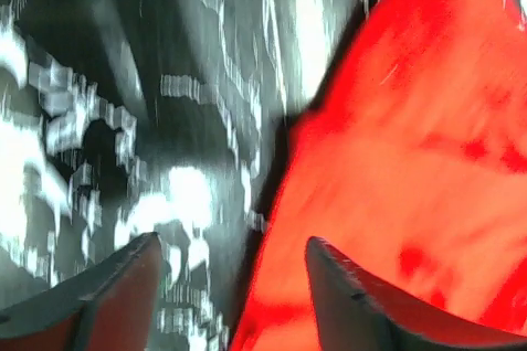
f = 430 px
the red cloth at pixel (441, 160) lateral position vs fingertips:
100mm right
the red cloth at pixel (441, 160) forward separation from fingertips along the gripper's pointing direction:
63mm
